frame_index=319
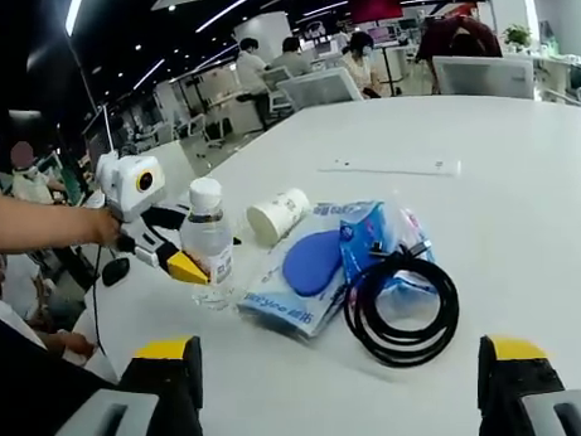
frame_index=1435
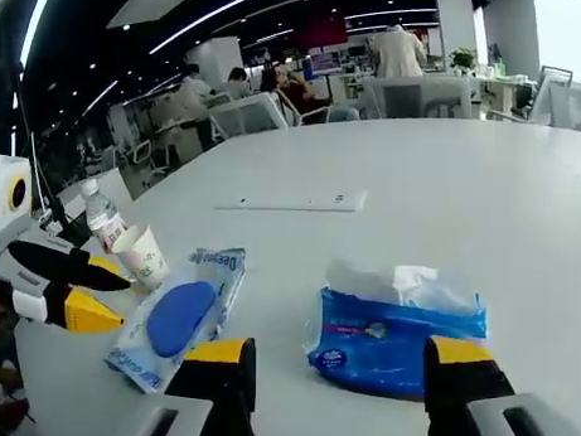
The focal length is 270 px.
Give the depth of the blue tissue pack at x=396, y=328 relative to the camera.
18.0 centimetres
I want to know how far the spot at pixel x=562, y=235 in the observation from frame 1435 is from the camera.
22.4 centimetres
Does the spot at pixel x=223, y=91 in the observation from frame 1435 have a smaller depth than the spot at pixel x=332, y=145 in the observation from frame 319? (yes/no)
no
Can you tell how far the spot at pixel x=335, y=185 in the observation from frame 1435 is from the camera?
50.1 centimetres
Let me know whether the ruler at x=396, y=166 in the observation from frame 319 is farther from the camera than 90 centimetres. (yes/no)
no
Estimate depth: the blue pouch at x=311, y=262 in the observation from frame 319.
34.8 centimetres
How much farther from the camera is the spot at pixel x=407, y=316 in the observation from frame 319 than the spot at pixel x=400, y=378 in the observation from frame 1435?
8.6 centimetres
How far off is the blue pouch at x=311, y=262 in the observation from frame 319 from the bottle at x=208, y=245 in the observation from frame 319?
14.3 centimetres
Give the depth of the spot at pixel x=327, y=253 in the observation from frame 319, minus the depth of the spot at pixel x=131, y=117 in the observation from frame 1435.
-413.6 centimetres
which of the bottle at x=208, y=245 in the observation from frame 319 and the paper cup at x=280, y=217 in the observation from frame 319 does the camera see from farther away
the paper cup
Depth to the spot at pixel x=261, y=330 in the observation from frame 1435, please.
26.3 centimetres
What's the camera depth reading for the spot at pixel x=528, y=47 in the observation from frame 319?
158.7 centimetres
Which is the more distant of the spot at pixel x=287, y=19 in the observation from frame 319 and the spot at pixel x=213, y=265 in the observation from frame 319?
the spot at pixel x=287, y=19 in the observation from frame 319
